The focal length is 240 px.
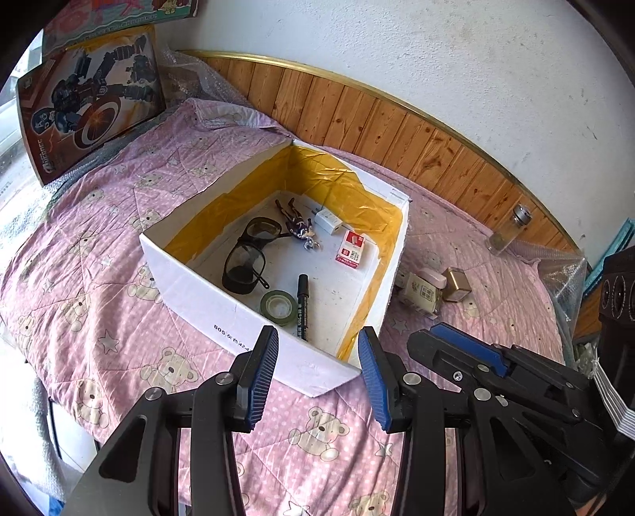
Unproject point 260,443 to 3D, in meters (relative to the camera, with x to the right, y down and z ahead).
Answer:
(-0.059, 0.183, 0.205)

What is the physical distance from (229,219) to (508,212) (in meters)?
0.835

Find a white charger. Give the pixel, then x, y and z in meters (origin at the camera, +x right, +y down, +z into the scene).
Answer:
(326, 222), at (0.016, -0.083, 0.426)

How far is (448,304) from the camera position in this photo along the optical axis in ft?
1.371

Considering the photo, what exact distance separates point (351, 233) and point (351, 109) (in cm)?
40.4

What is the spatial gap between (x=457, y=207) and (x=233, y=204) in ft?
2.254

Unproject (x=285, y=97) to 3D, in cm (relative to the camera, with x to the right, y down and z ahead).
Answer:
(-8.9, -49.7, 57.7)

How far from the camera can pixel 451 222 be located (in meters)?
0.641

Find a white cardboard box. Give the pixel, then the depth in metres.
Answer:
[206,293], 0.184 metres

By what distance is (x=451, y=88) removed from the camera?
0.441 m

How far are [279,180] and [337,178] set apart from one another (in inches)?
4.25

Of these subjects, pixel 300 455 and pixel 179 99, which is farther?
pixel 179 99

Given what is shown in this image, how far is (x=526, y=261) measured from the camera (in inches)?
27.63

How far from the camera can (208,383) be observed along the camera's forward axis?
7.3 centimetres

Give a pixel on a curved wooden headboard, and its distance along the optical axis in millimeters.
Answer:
(397, 131), 581 millimeters

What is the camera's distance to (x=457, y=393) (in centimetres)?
7.0

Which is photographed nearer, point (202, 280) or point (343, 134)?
point (202, 280)

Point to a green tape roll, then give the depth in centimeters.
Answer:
(277,307), 31.3 centimeters

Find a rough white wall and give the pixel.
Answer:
(436, 47)

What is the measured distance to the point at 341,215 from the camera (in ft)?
1.464

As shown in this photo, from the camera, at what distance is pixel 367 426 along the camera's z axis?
24.6 cm

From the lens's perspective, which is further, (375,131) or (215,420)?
(375,131)

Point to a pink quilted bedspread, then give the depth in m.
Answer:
(131, 222), 0.317 m
